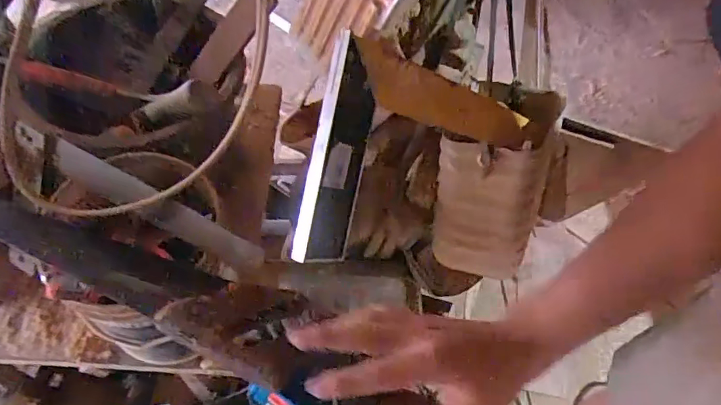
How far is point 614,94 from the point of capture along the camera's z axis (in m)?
1.816

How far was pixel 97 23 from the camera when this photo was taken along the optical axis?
63.6 cm

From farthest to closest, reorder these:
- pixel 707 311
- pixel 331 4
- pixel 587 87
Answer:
pixel 587 87
pixel 707 311
pixel 331 4

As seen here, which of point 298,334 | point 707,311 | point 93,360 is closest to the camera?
point 298,334

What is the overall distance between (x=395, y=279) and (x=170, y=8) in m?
0.489

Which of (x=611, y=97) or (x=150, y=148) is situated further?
(x=611, y=97)

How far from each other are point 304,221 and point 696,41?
2.091 meters

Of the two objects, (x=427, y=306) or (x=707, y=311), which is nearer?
(x=707, y=311)

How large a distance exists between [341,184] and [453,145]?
205 mm

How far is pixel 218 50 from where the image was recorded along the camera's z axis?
24.69 inches

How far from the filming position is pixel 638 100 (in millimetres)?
1865

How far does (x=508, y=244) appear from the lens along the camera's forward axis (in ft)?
1.860

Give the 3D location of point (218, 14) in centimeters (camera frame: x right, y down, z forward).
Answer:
(-19.1, -25.4, 68.1)

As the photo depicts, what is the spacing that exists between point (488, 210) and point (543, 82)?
154.8 cm

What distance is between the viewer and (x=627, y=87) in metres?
1.846

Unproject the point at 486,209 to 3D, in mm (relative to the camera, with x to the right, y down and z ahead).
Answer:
(136, 7, 544)

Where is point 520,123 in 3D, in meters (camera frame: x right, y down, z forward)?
(0.175, -0.086, 0.553)

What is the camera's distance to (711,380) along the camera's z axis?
52.1cm

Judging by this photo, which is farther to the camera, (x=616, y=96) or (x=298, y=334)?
(x=616, y=96)

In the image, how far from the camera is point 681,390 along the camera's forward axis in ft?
1.841

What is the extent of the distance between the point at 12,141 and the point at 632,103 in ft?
6.328

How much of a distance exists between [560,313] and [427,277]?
14.00 inches

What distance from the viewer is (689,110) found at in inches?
75.05
